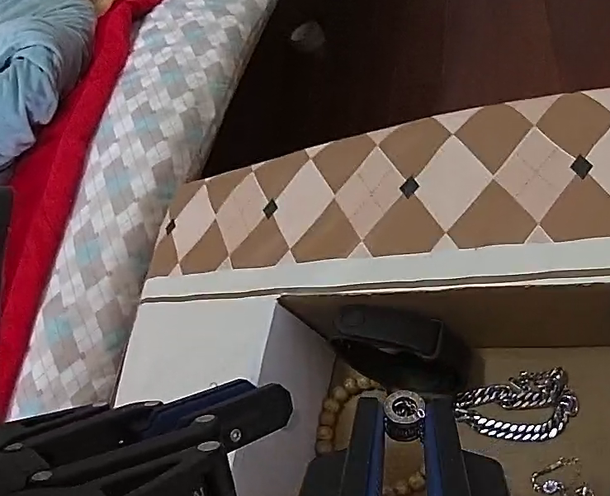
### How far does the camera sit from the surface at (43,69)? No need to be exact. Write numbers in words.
sixty-five centimetres

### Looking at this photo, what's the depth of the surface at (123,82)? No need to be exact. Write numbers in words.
sixty-eight centimetres

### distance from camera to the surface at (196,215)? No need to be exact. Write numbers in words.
forty-seven centimetres

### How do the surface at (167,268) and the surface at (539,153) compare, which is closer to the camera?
the surface at (539,153)

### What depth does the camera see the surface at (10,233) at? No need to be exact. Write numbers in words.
sixty centimetres

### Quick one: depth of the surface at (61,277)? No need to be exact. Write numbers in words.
fifty-two centimetres

